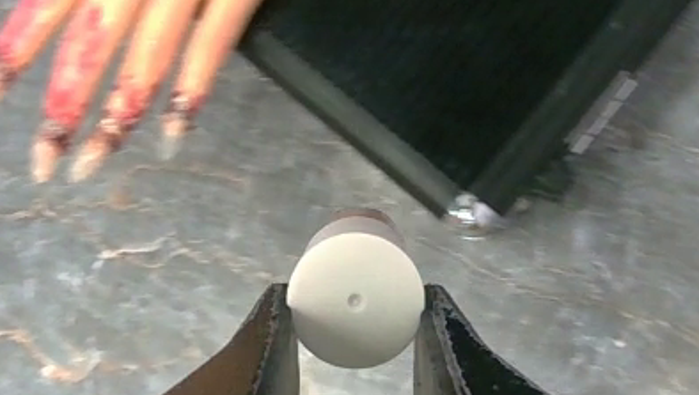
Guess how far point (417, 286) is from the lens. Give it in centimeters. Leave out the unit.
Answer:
12.8
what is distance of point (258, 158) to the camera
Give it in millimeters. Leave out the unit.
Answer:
352
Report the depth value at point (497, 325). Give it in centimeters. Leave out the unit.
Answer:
31.1
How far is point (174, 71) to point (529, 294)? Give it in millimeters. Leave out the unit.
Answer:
184
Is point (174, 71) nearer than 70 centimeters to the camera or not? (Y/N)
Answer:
Y
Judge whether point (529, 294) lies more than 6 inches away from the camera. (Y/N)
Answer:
Y
